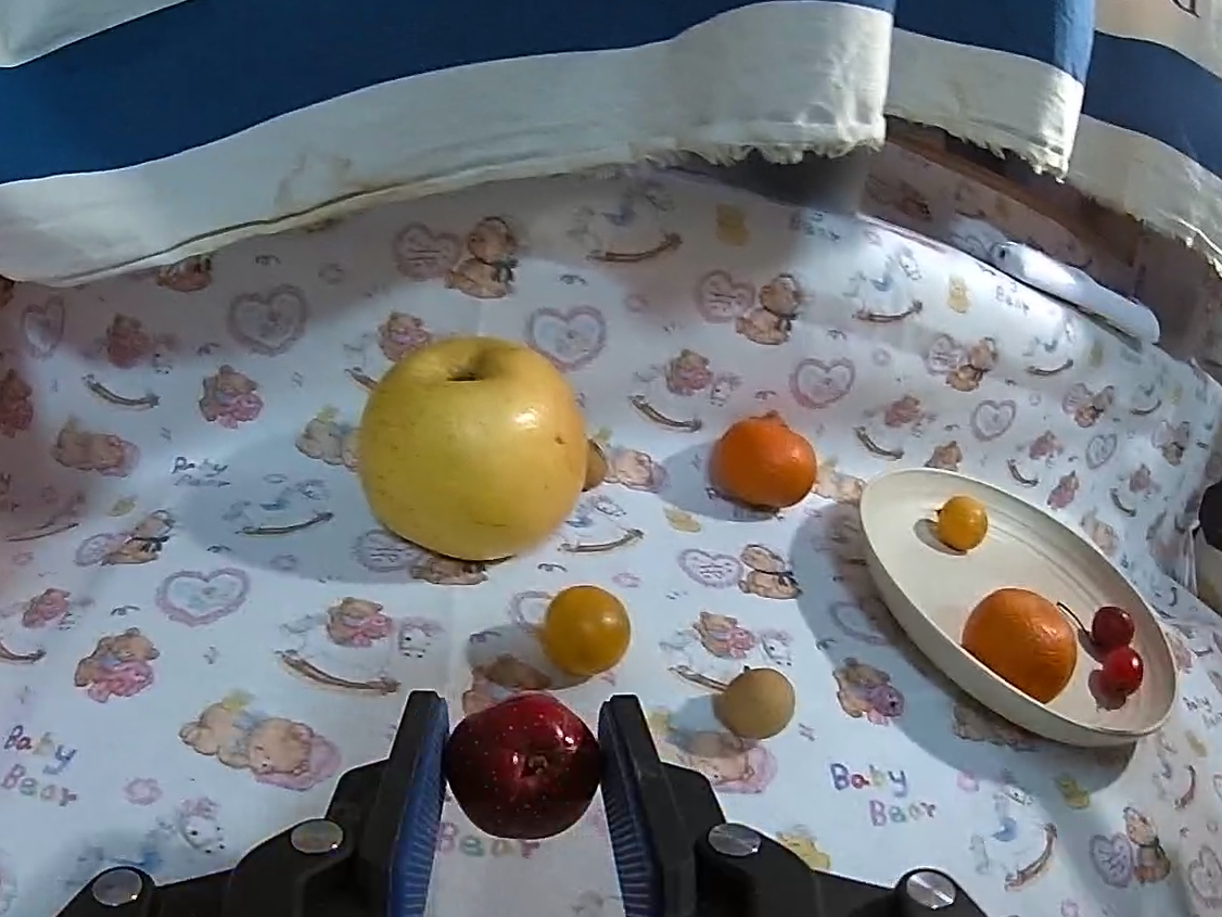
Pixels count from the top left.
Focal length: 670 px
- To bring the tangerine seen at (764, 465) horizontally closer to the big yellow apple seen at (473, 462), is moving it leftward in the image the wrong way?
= no
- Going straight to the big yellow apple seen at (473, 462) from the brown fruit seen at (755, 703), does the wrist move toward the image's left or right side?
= left
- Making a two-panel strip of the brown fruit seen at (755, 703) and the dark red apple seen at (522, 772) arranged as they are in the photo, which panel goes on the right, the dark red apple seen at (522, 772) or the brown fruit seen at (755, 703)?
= the brown fruit
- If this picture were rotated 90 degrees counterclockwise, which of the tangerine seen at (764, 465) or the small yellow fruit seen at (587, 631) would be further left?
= the tangerine
